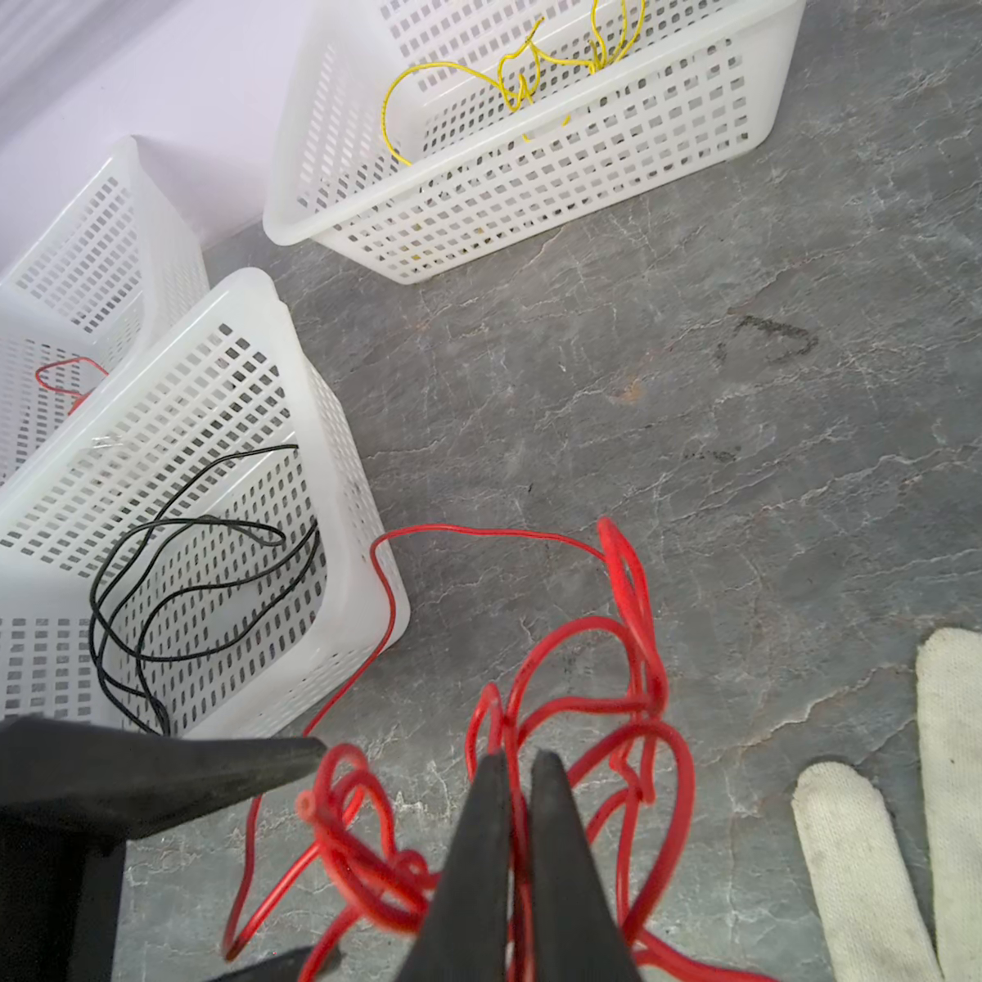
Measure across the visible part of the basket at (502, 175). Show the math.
Real span ≈ 32.6 cm
Edges: (277, 141), (761, 141)
Span in the image = 761 - 277 = 484 px
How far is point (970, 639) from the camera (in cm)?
21.1
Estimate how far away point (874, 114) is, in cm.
30.8
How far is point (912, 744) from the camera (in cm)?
21.2
